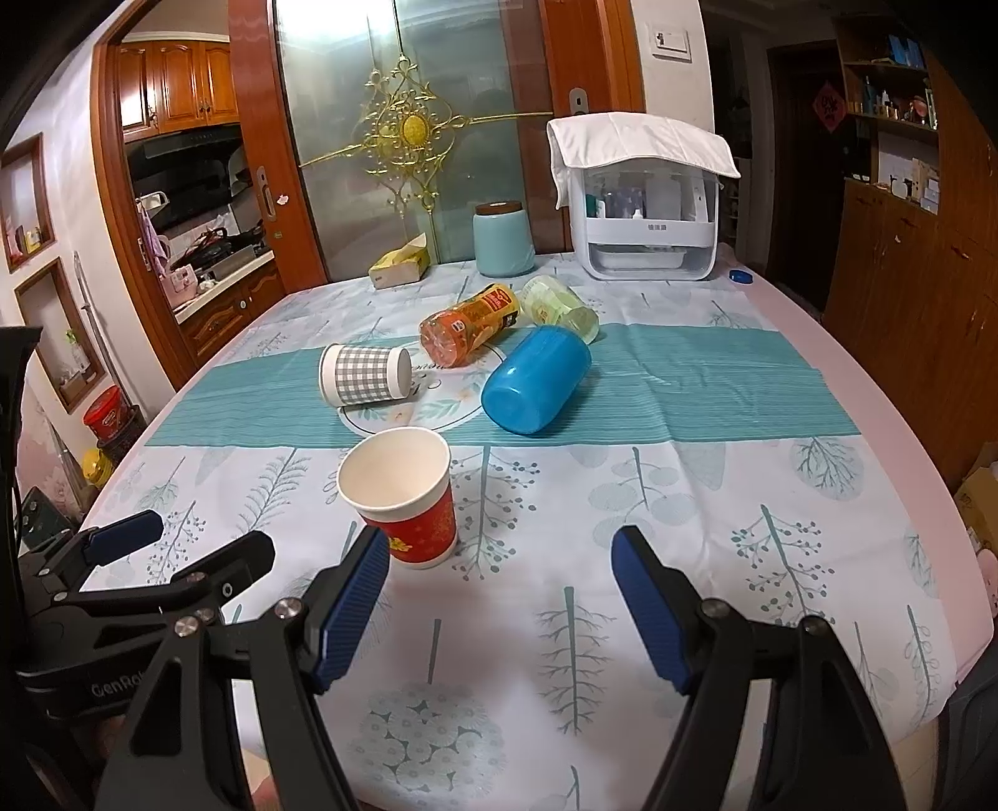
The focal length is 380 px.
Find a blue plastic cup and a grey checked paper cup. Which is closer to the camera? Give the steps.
Blue plastic cup: at (537, 381), depth ≈ 31.2 cm
Grey checked paper cup: at (365, 375), depth ≈ 36.3 cm
Depths: 31.2 < 36.3
Closer: blue plastic cup
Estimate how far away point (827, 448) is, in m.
0.269
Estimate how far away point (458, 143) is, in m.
0.646
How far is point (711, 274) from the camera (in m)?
0.615
